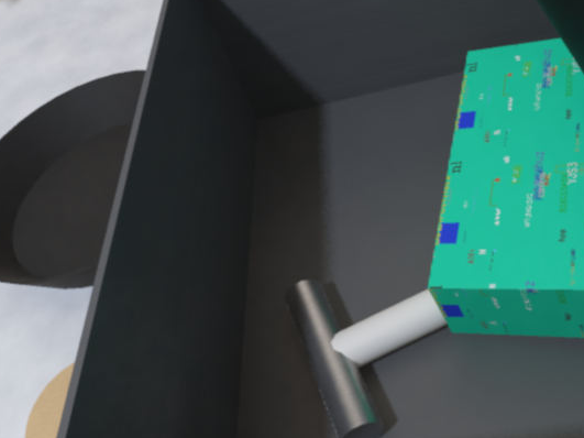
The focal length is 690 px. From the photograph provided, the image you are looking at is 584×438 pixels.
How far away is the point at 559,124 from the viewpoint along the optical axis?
418 millimetres

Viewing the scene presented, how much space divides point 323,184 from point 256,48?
0.125m

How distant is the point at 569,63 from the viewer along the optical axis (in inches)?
17.48

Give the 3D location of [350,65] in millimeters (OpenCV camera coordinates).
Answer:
(49, -129, 574)

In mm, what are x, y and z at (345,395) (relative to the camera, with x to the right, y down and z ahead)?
(31, 102, 400)

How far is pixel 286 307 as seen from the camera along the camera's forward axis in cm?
48.5

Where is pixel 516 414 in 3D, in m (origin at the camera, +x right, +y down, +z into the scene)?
(0.128, 0.111, 0.388)

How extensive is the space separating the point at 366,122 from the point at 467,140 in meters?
0.146

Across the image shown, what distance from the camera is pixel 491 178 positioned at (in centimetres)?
41.6

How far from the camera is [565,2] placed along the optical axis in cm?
32.5

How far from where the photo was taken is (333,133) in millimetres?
580

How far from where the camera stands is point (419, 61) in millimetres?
569

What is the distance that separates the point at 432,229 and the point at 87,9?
588 mm

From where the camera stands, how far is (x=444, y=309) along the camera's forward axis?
407 mm

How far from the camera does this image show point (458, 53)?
0.562 metres
